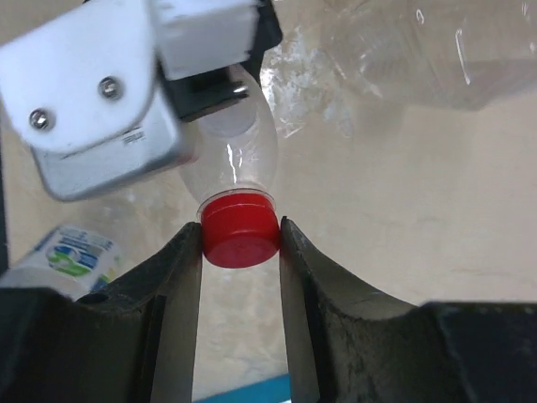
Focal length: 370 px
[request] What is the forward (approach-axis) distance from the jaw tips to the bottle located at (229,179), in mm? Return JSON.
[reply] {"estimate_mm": 18}
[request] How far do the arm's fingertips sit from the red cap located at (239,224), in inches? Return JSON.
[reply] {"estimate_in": 0.5}
